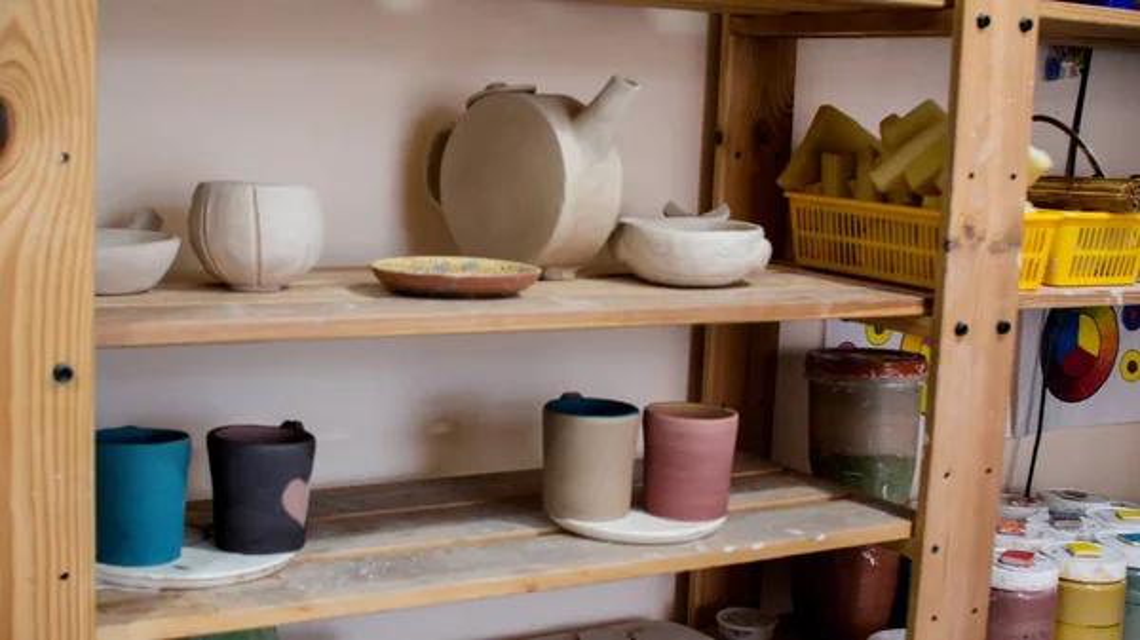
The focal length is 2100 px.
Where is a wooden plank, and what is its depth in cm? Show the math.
Location: (512, 314)
Opposite edges: (95, 320), (916, 297)
Apparent size = √((916 - 95)² + (320 - 297)²) = 821 px
Real size ≈ 67.0 cm
Distance = focal length · real size / apparent size = 2100 · 67.0 / 821 = 171.4 cm
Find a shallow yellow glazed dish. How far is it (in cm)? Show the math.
Location: (455, 276)
Opposite edges: (373, 272), (536, 278)
Apparent size = √((536 - 373)² + (278 - 272)²) = 163 px
Real size ≈ 13.6 cm
Distance = focal length · real size / apparent size = 2100 · 13.6 / 163 = 175.2 cm
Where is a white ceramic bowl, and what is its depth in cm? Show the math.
Location: (690, 249)
Opposite edges: (610, 247), (770, 253)
Apparent size = √((770 - 610)² + (253 - 247)²) = 160 px
Real size ≈ 14.3 cm
Distance = focal length · real size / apparent size = 2100 · 14.3 / 160 = 187.7 cm
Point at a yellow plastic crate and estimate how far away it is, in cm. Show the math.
Location: (893, 240)
Opposite edges: (793, 232), (1047, 253)
Apparent size = √((1047 - 793)² + (253 - 232)²) = 255 px
Real size ≈ 24.7 cm
Distance = focal length · real size / apparent size = 2100 · 24.7 / 255 = 203.4 cm
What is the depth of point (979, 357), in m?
1.93
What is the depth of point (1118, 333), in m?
2.51
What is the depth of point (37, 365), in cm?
151.3
